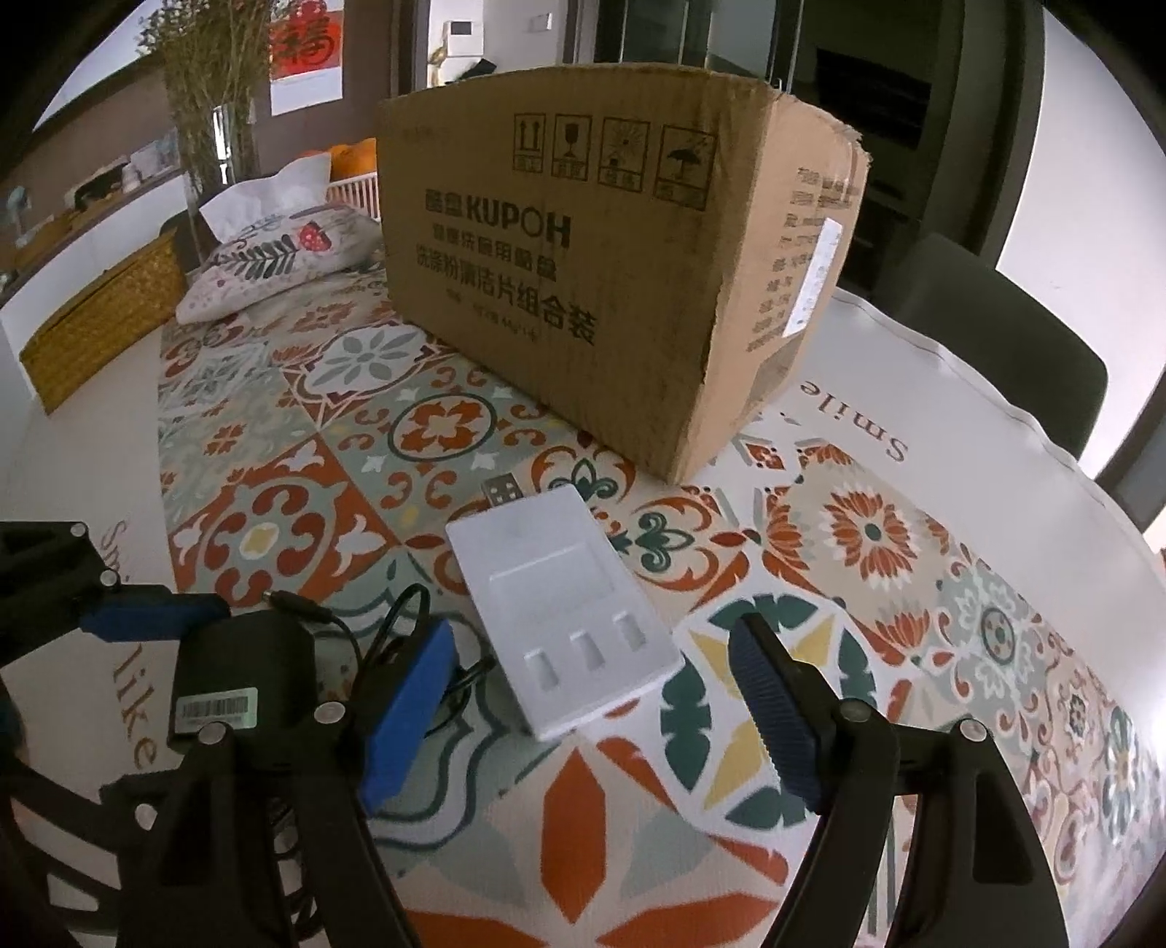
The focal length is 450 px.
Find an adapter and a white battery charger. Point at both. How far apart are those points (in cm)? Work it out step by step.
Adapter: at (234, 679), depth: about 8.9 cm
White battery charger: at (568, 612), depth: about 12.8 cm
Gap in the image plane: about 9.5 cm
Depth gap = 12.8 - 8.9 = 3.9 cm
Total distance = sqrt(gap in the image plane^2 + depth gap^2) = sqrt(9.5^2 + 3.9^2) = 10.3 cm
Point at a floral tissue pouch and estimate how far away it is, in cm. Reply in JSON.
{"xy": [285, 255], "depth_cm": 28.7}
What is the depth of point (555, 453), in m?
0.193
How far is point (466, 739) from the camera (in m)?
0.115
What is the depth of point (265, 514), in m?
0.160
